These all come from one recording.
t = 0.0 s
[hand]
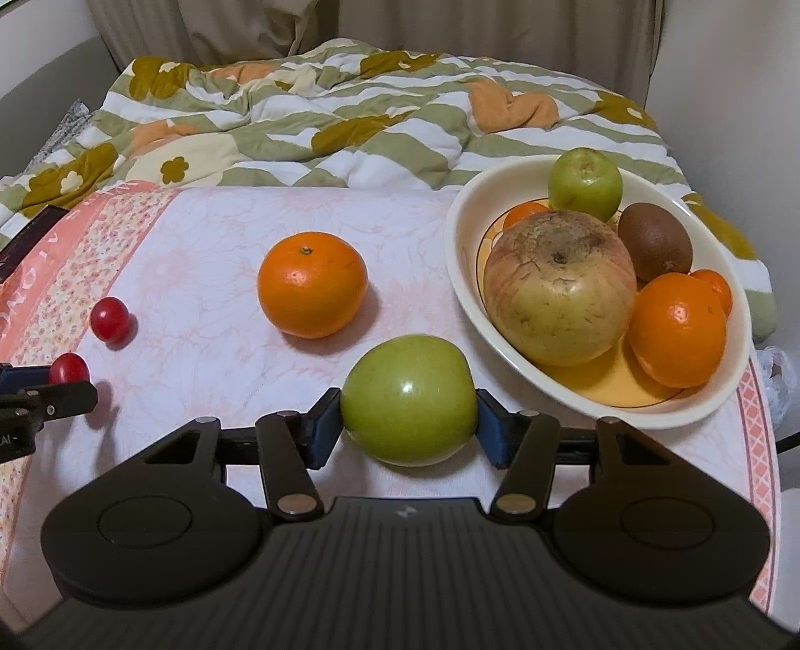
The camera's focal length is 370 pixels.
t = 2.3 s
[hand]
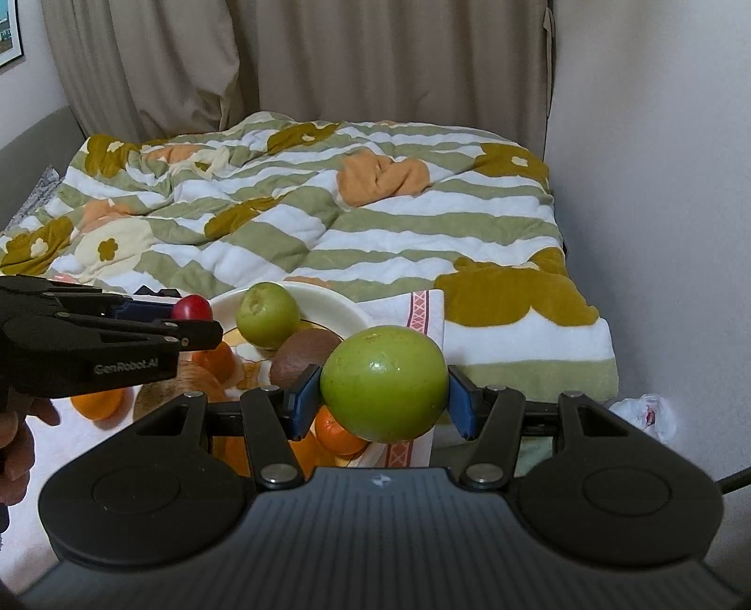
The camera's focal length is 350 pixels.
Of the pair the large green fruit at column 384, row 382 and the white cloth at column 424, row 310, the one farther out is the white cloth.
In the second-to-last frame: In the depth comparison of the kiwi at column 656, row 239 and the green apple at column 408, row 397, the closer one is the green apple.
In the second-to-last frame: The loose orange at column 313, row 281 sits 0.172 metres from the camera.
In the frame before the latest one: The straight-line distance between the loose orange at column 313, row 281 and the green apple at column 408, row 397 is 0.082 metres.
